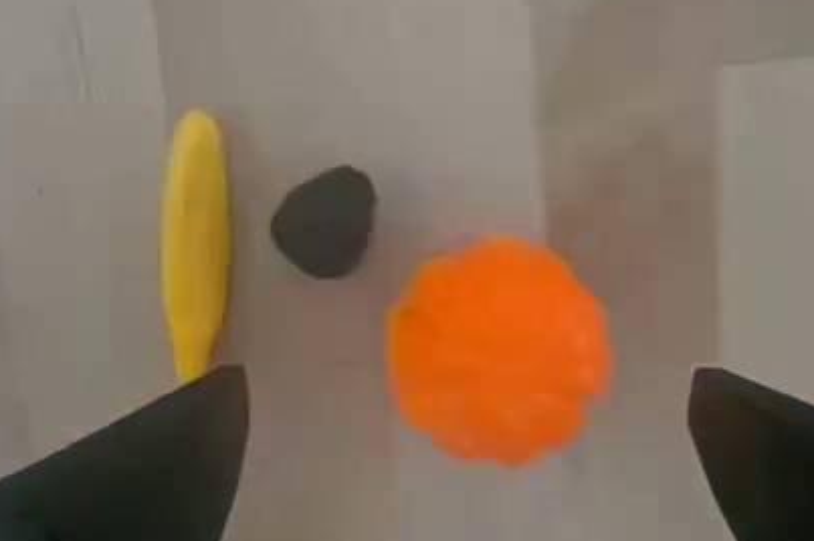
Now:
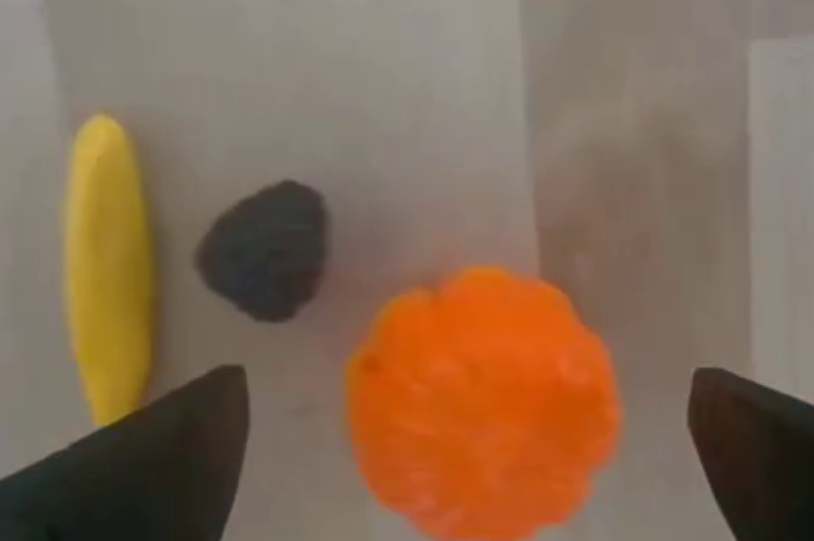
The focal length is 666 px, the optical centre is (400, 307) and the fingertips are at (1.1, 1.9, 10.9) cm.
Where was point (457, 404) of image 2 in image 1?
[477, 347]
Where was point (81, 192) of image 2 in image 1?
[178, 175]
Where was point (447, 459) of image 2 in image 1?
[469, 392]
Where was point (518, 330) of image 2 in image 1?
[527, 288]
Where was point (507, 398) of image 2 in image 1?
[518, 343]
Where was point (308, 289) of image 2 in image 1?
[358, 254]
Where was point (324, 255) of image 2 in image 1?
[372, 226]
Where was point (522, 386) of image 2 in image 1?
[529, 334]
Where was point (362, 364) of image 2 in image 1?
[401, 313]
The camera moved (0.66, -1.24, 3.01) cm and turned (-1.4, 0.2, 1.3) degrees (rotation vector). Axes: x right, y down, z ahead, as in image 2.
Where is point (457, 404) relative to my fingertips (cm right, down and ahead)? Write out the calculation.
Match in image 1: (477, 347)
Lens distortion: small
Without the rotation = (477, 347) rotated by (1.4, -0.2, -1.3) degrees = (475, 329)
Shift in y = 329 − 404 = -75 px
Pixels from centre = 329 − 307 = 22 px
Depth = (focal length × move down − pixels from centre × move ahead) ÷ shift = (666 × (-1.24) − 22 × 3.01) ÷ (-75) = (-825.84 − 66.22) ÷ (-75) = -892.06 ÷ (-75) = 11.9 cm
Right of the camera = (x − centre x) × depth ÷ focal length = (457 − 400) × 11.9 ÷ 666 = 1.0 cm
Down from the camera = (y − centre y) × depth ÷ focal length = (404 − 307) × 11.9 ÷ 666 = 1.7 cm
Offset = (right, down, depth) − fingertips = (1.0, 1.7, 11.9) − (1.1, 1.9, 10.9) = (-0.1, -0.2, 1.0) cm
Is that point where the fingertips would close? maybe
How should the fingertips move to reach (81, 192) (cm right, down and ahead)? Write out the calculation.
Match in image 1: (178, 175)
Lens distortion: small
Without the rotation = (178, 175) rotated by (1.4, -0.2, -1.3) degrees = (171, 163)
Shift in x = 171 − 81 = 90 px
Pixels from centre = 171 − 400 = -229 px
Depth = (focal length × move right − pixels from centre × move ahead) ÷ shift = (666 × 0.66 − (-229) × 3.01) ÷ 90 = (439.56 − (-689.29)) ÷ 90 = 1128.85 ÷ 90 = 12.5 cm
Right of the camera = (x − centre x) × depth ÷ focal length = (81 − 400) × 12.5 ÷ 666 = -6.0 cm
Down from the camera = (y − centre y) × depth ÷ focal length = (192 − 307) × 12.5 ÷ 666 = -2.2 cm
Offset = (right, down, depth) − fingertips = (-6.0, -2.2, 12.5) − (1.1, 1.9, 10.9) = (-7.1, -4.1, 1.6) cm
Is that point where the fingertips would close? no
